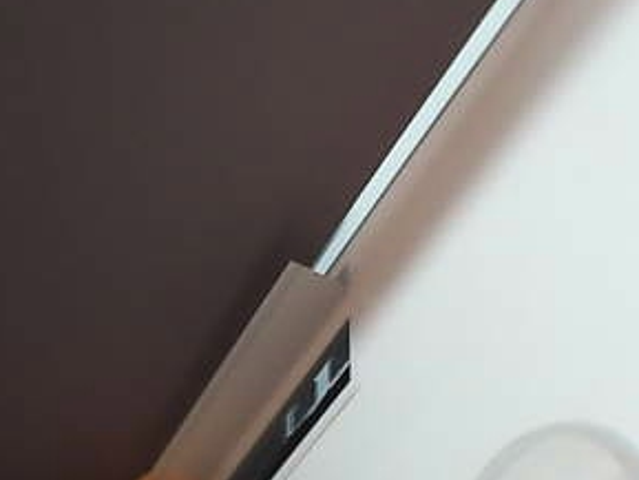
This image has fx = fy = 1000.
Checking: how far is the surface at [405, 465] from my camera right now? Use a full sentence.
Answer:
The surface at [405, 465] is at a depth of 25.4 inches.
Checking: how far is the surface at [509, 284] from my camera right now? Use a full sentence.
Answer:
The surface at [509, 284] is at a depth of 23.3 inches.
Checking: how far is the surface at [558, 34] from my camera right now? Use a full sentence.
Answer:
The surface at [558, 34] is at a depth of 24.9 inches.
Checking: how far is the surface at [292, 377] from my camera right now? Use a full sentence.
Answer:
The surface at [292, 377] is at a depth of 35.3 inches.
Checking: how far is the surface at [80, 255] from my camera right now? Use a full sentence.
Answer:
The surface at [80, 255] is at a depth of 33.6 inches.
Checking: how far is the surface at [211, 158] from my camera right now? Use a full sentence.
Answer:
The surface at [211, 158] is at a depth of 30.7 inches.
